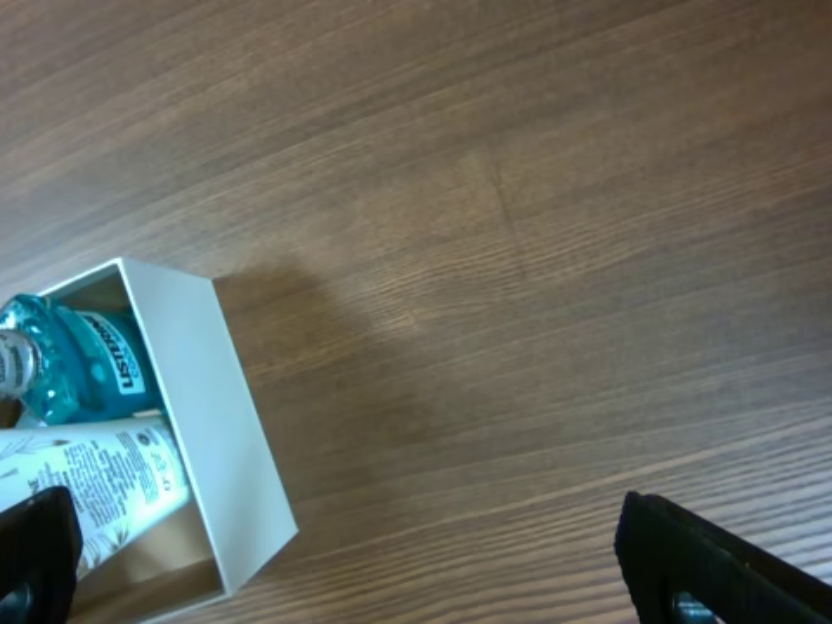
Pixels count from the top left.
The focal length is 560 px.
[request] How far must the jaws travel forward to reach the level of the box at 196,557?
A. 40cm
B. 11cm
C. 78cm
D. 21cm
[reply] D
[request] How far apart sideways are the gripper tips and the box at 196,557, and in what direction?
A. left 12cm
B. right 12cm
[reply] A
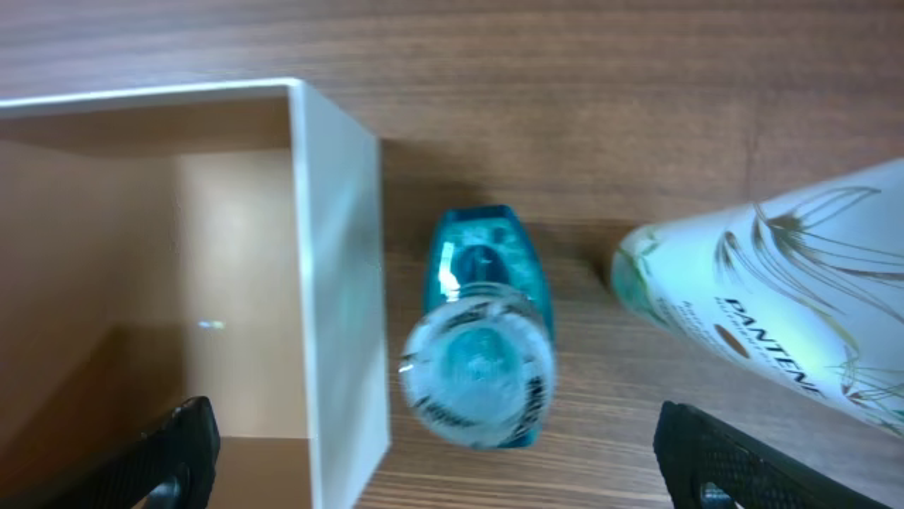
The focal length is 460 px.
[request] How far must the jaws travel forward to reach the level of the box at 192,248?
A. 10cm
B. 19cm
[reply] B
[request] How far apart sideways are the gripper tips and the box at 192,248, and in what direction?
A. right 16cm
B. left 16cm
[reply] B
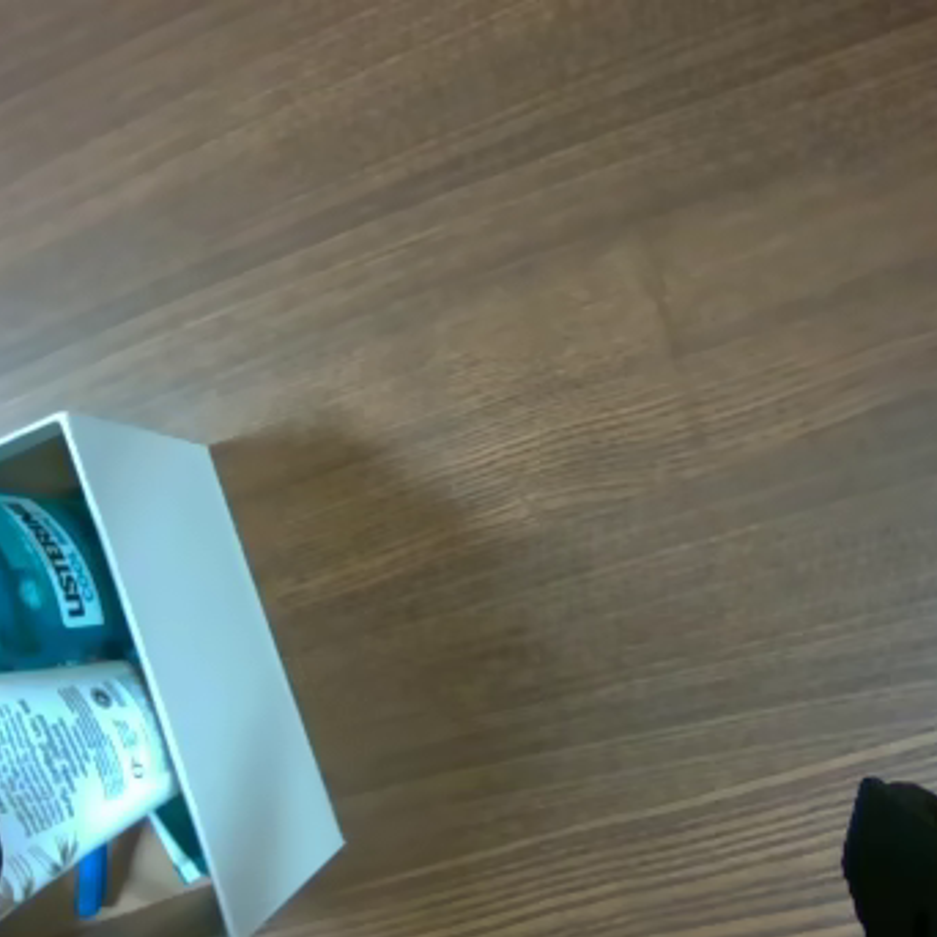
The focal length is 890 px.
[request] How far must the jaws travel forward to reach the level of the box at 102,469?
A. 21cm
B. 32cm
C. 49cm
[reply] A
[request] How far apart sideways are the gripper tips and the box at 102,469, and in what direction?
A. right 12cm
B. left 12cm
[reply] B
